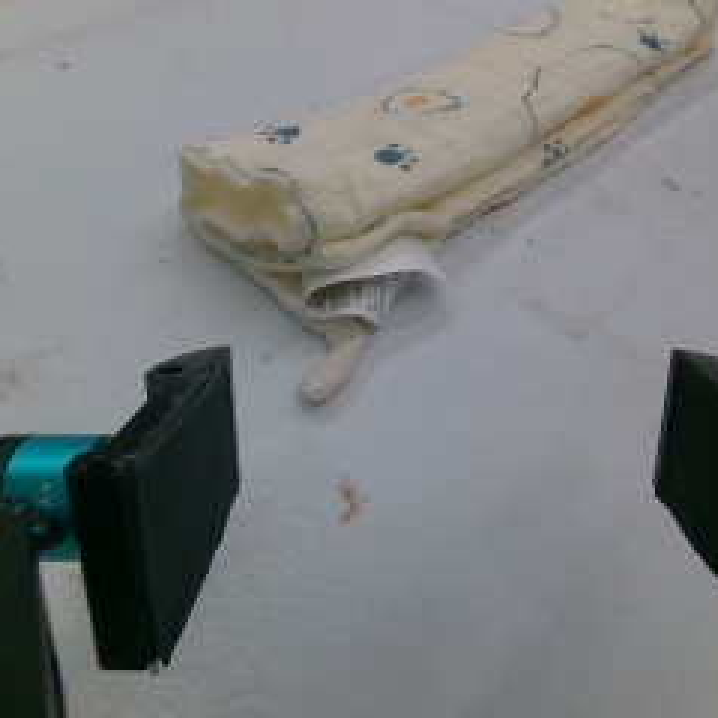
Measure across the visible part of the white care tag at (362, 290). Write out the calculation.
Physical size ≈ 4.1 cm
Edge pixels: (311, 310), (434, 264)
Size in pixels = √((434 - 311)² + (310 - 264)²) = 131 px
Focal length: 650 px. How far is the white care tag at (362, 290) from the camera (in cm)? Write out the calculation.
Depth = focal length · physical size / size in pixels = 650 · 4.1 / 131 = 20.3 cm
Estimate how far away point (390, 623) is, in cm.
14.7
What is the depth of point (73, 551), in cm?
7.7
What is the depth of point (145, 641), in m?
0.072
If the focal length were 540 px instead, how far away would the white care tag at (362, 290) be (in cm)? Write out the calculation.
Depth = focal length · physical size / size in pixels = 540 · 4.1 / 131 = 16.9 cm
